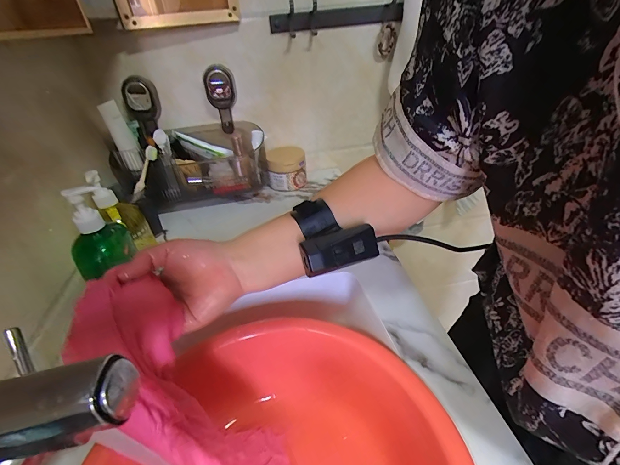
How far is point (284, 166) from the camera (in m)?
0.719
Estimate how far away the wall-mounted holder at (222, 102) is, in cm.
67.9
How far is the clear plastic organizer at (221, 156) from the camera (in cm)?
70.7
